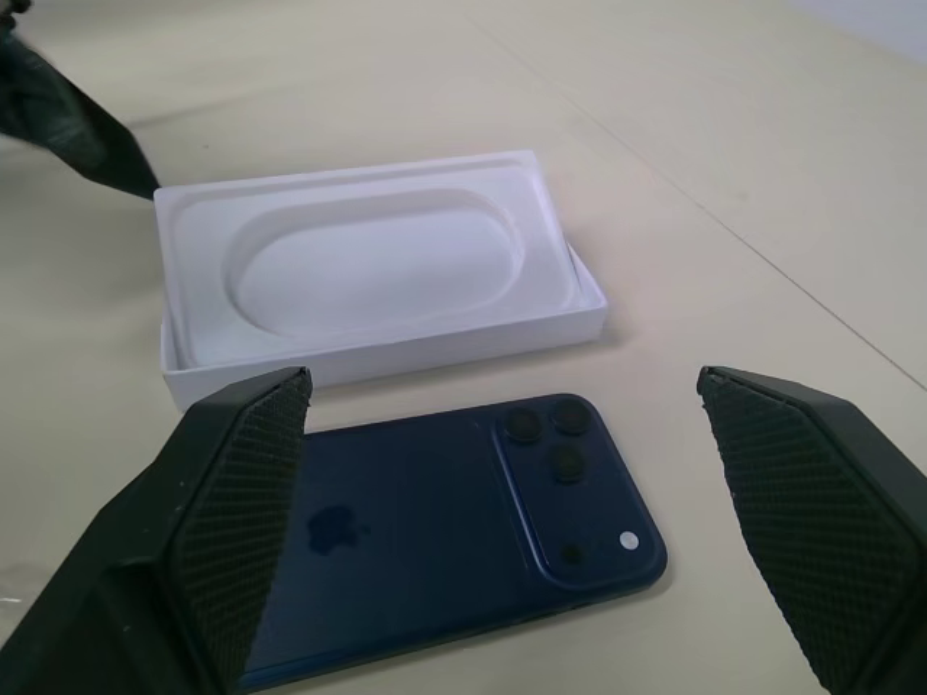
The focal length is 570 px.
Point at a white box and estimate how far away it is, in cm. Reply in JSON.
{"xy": [407, 356], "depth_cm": 22.2}
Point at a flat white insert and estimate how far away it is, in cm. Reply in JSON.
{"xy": [377, 261], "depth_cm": 25.8}
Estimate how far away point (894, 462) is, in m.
0.07
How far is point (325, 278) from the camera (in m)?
0.25
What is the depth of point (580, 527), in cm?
17.7
